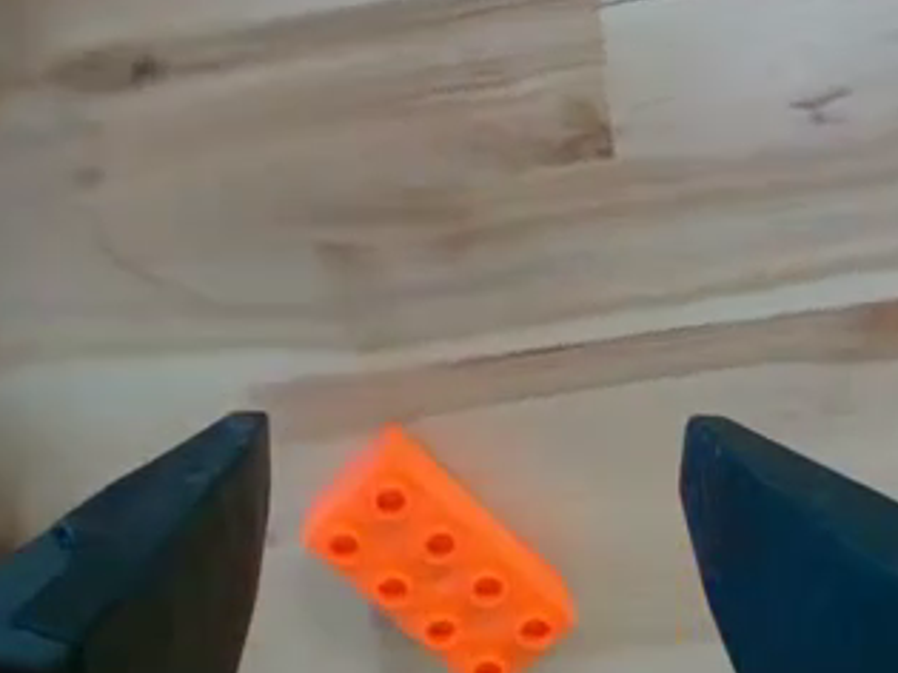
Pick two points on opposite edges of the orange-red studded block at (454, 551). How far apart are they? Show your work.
Real span ≈ 3.5 cm
Edges: (392, 618), (489, 514)
Apparent span = √((489 - 392)² + (618 - 514)²) = 142 px
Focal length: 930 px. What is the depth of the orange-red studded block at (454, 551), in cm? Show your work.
Distance = focal length × real span / apparent span = 930 × 3.5 / 142 = 22.9 cm
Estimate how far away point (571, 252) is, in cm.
22.7
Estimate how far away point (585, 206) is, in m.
0.225
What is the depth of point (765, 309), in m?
0.231
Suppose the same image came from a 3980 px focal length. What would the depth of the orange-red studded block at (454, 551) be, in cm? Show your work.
Distance = focal length × real span / apparent span = 3980 × 3.5 / 142 = 98.1 cm
